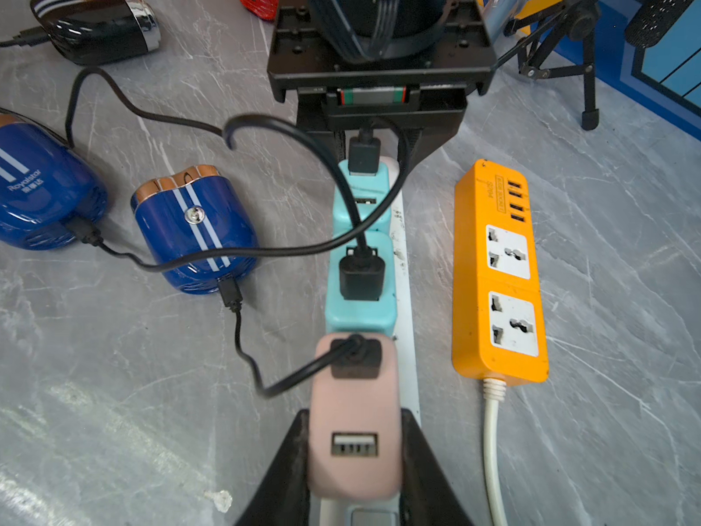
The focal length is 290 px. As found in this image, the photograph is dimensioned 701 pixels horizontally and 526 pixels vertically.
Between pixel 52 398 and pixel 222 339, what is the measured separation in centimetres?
8.0

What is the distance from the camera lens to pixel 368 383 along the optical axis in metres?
0.09

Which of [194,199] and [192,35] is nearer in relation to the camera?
[194,199]

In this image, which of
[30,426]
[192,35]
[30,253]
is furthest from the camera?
[192,35]

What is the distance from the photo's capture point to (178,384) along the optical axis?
16.3 cm

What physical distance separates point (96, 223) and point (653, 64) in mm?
673

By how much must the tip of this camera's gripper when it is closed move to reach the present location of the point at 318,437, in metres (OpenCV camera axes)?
(-0.010, -0.005, -0.016)

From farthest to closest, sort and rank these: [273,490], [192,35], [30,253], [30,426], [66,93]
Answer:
1. [192,35]
2. [66,93]
3. [30,253]
4. [30,426]
5. [273,490]

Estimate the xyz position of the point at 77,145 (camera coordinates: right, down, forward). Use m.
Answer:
(-0.185, -0.075, 0.201)

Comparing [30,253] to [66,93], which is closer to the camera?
[30,253]

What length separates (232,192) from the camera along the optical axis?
184mm

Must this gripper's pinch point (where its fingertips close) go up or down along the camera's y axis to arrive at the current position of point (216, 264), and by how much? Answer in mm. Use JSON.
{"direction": "up", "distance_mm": 48}

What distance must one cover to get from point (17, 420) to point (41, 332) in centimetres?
3.9

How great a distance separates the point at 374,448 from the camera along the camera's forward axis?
80 millimetres

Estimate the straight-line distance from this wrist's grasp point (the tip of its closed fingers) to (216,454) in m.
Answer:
0.10

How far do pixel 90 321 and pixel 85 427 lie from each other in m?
0.05

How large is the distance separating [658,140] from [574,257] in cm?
27.7

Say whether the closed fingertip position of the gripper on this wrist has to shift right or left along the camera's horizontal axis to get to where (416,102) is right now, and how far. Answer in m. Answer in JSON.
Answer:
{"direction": "right", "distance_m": 0.030}

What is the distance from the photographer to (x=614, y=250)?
0.28 metres

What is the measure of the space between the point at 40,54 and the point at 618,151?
57.3 centimetres

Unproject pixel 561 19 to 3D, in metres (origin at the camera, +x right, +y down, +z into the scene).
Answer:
(0.210, -0.226, 0.285)

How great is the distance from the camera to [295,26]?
0.466 feet

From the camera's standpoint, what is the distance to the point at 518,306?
195 mm

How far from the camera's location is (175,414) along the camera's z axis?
6.23 inches

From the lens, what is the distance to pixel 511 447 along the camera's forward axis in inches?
7.51

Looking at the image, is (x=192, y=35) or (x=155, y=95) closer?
(x=155, y=95)

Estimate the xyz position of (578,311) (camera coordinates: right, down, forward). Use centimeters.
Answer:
(19.1, 3.8, 24.4)
